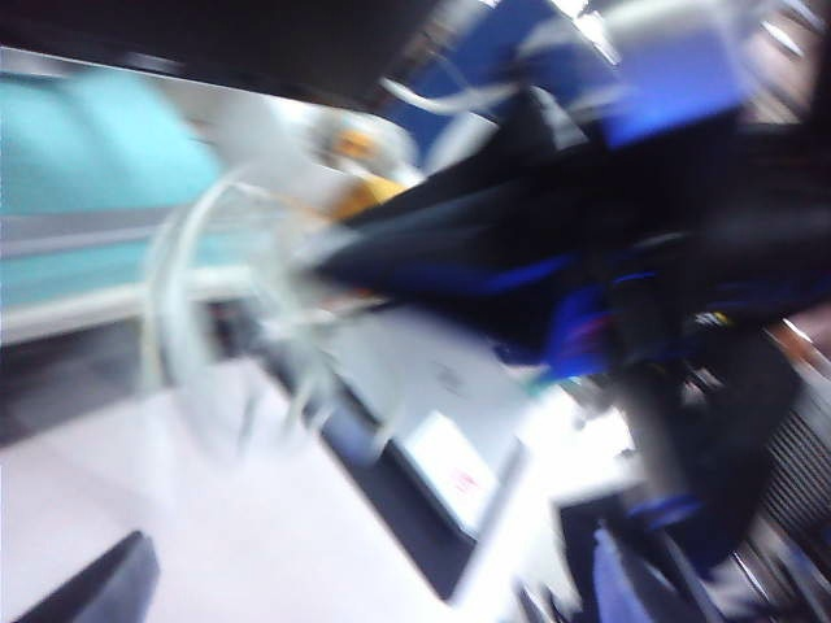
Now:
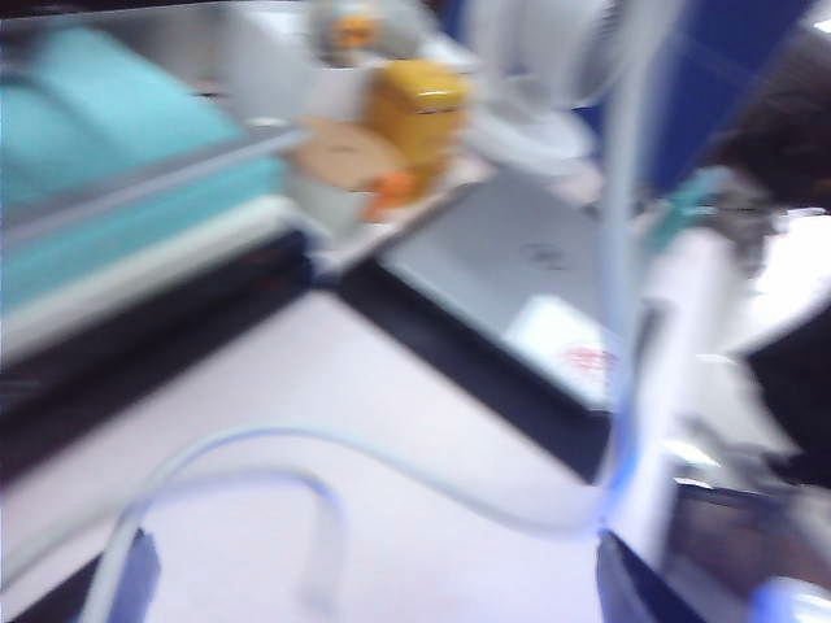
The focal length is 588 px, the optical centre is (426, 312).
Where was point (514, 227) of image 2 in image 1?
[427, 345]
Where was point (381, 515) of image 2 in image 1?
[266, 595]
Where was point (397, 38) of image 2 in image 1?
[383, 158]
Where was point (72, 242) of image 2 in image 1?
[78, 262]
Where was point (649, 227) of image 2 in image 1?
[528, 376]
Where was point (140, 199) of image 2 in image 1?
[146, 238]
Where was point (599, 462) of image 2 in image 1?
[455, 585]
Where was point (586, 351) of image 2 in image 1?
[466, 476]
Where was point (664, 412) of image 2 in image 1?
[514, 547]
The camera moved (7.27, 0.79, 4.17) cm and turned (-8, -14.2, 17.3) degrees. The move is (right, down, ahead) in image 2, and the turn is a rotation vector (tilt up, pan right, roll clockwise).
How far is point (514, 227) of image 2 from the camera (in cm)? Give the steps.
Same point in image 1: (427, 345)
Lens distortion: small
Without the rotation = (427, 345) rotated by (8, 14.2, -17.3) degrees = (572, 239)
Disparity in x = 572 − 514 = 58 px
Pixels from centre = 572 − 426 = 146 px
Depth = (focal length × move right − pixels from centre × move ahead) ÷ disparity = (588 × 7.27 − 146 × 4.17) ÷ 58 = (4274.76 − 608.82) ÷ 58 = 3665.94 ÷ 58 = 63.2 cm
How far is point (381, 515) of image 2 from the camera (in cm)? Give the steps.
Same point in image 1: (266, 595)
Lens distortion: small
Without the rotation = (266, 595) rotated by (8, 14.2, -17.3) degrees = (490, 507)
Disparity in x = 490 − 381 = 109 px
Pixels from centre = 490 − 426 = 64 px
Depth = (focal length × move right − pixels from centre × move ahead) ÷ disparity = (588 × 7.27 − 64 × 4.17) ÷ 109 = (4274.76 − 266.88) ÷ 109 = 4007.88 ÷ 109 = 36.8 cm
